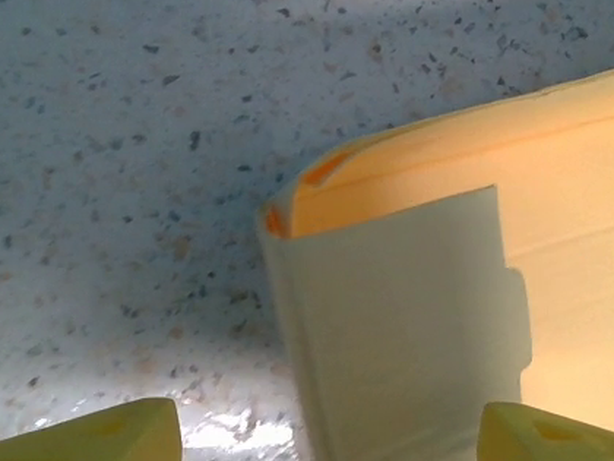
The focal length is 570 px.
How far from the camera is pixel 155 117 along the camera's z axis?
0.418ft

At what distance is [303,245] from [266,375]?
0.197 feet

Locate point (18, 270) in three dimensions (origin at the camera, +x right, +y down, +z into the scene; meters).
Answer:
(-0.063, 0.009, 0.126)

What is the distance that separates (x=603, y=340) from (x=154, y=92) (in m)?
0.13

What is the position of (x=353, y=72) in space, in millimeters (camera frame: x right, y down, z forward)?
(11, -37, 133)

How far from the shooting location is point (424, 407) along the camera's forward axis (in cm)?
10.1

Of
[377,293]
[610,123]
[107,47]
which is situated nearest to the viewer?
[377,293]

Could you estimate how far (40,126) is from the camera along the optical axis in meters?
0.12

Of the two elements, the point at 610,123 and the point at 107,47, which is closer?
the point at 107,47

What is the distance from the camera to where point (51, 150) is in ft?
0.41

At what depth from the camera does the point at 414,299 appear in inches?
3.76

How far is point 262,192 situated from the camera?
5.24 inches

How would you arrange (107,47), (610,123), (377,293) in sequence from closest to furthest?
(377,293), (107,47), (610,123)

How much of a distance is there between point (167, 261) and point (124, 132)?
0.099 ft

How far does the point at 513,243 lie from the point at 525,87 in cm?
4.0

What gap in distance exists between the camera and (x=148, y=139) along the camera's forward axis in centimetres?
12.8

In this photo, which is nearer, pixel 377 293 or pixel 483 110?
pixel 377 293

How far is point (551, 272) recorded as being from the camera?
14.7 cm

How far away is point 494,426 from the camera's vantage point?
3.35 inches

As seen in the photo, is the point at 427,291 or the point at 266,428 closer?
the point at 427,291

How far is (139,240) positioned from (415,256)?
6.6 centimetres

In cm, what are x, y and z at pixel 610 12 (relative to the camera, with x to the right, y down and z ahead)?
(7.8, -5.6, 14.3)

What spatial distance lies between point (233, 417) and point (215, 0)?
0.318 ft
